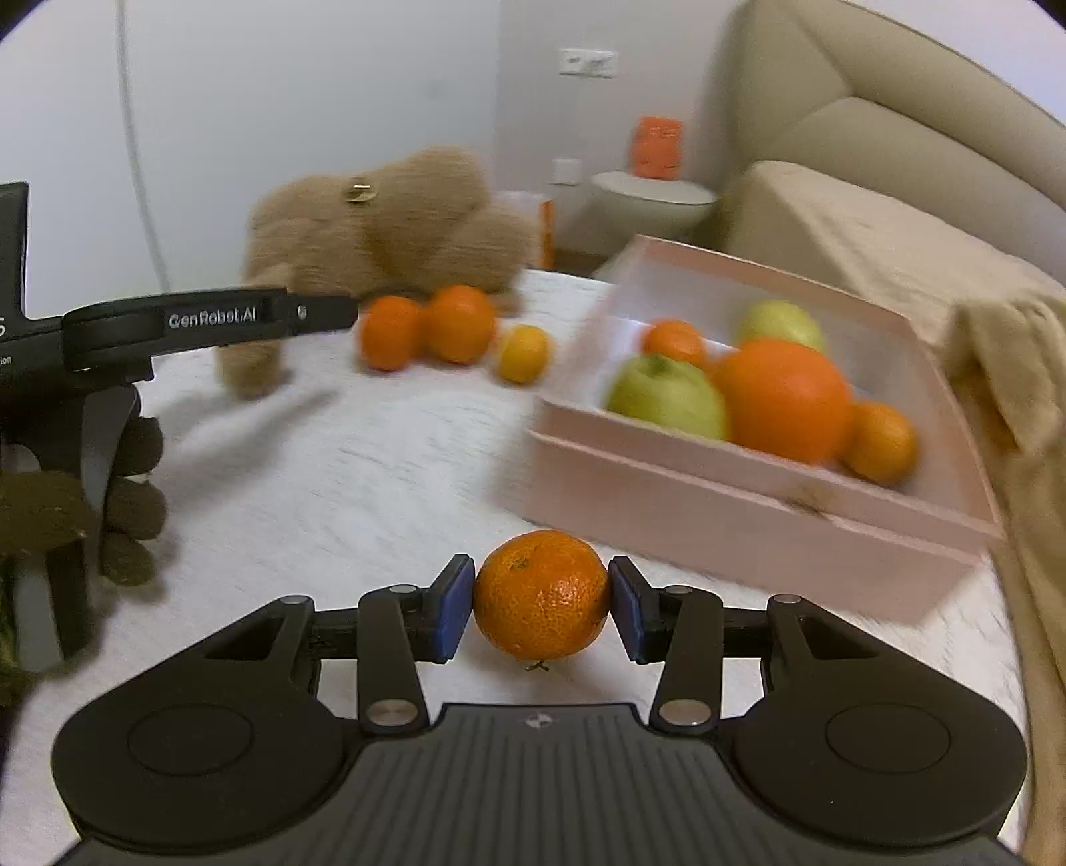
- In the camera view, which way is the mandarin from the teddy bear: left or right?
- Right.
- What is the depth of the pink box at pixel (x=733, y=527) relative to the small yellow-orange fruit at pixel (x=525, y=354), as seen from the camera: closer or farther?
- Closer.
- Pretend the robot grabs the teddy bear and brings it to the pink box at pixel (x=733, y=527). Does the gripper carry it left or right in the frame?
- Right.
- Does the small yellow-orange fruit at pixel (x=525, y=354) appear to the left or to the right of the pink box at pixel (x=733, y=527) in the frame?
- Left.
